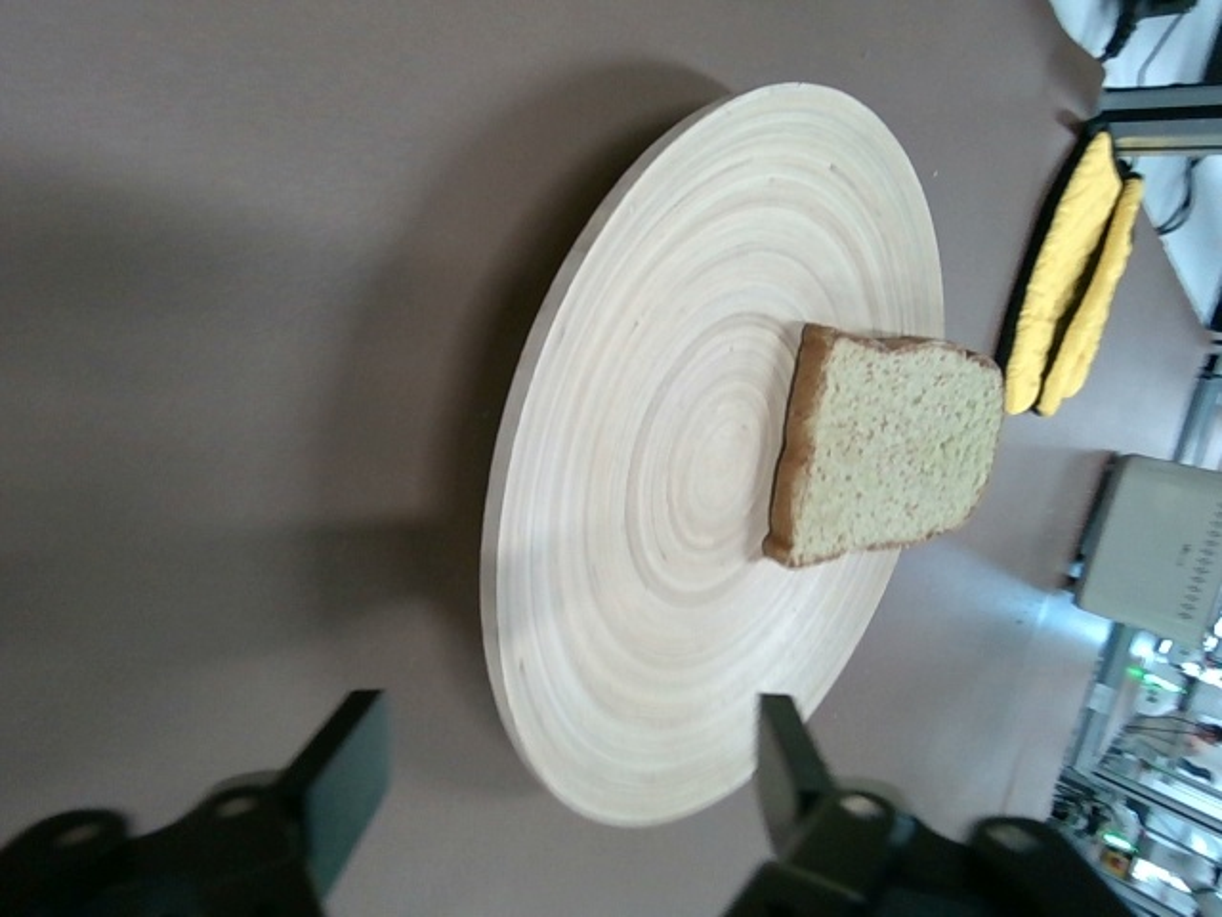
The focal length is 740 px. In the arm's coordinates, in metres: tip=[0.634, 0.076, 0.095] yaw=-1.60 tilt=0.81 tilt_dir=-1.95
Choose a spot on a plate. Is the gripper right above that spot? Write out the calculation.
Plate: at (648, 516)
Going straight down, the gripper lands at: (354, 590)
Offset right in the image ≈ 0.122 m
Offset up in the image ≈ -0.009 m, ignoring height (the point only appears above the landing spot because of the viewpoint)
Image right, in the arm's axes = (cos(yaw), sin(yaw)) = (cos(-1.60), sin(-1.60)) = (-0.029, -1.000)
Image up, in the arm's axes = (-sin(yaw), cos(yaw)) = (1.000, -0.029)
Move = offset right × image right + offset up × image up = 0.122 × (-0.029, -1.000) + (-0.009) × (1.000, -0.029) = (-0.013, -0.122) m
Goal = tip + move = (0.634, 0.076) + (-0.013, -0.122) = (0.621, -0.046) m
Length of the move = √((-0.013)² + (-0.122)²) = 0.123 m
Lined up (within 0.02 m)? 0.123 ≥ 0.02, so no
